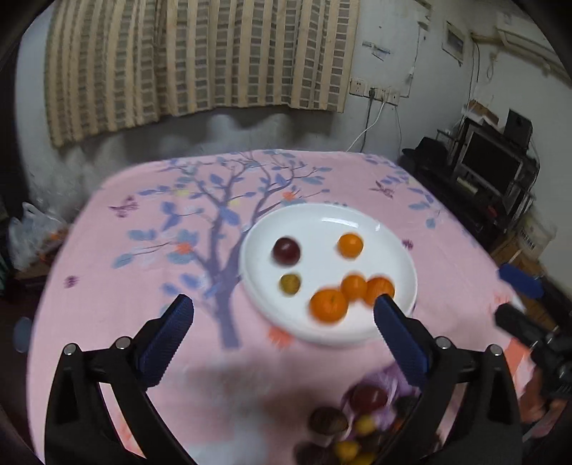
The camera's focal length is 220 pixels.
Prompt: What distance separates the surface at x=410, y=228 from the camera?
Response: 0.410 m

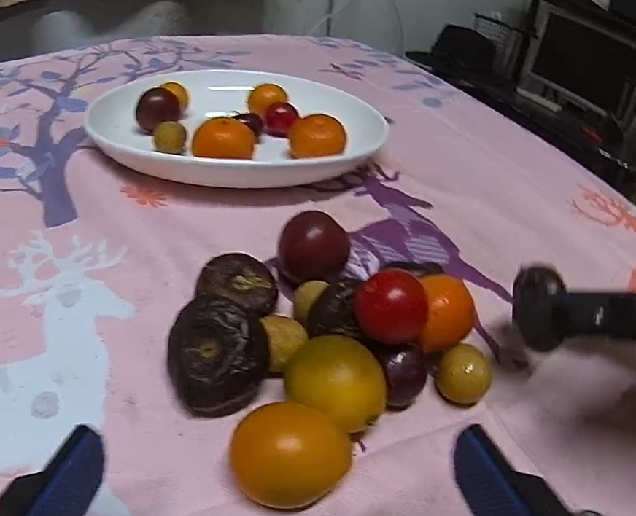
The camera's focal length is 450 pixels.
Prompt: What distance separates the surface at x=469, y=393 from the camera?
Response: 0.184 m

